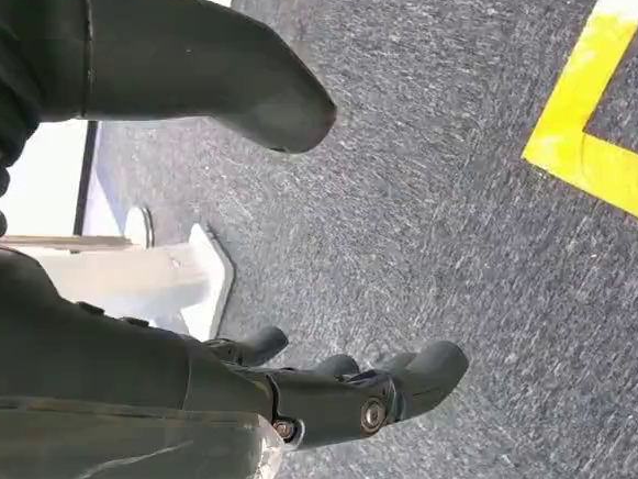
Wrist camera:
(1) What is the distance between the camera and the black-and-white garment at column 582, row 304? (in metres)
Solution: No black-and-white garment visible
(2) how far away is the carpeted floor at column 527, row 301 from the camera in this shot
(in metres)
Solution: 0.569
